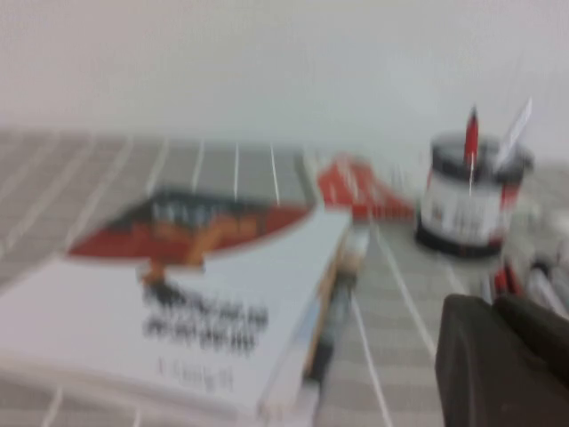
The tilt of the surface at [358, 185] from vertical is 89°.
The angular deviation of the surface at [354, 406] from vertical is 90°.
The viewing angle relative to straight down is 65°.
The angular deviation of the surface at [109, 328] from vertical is 88°.
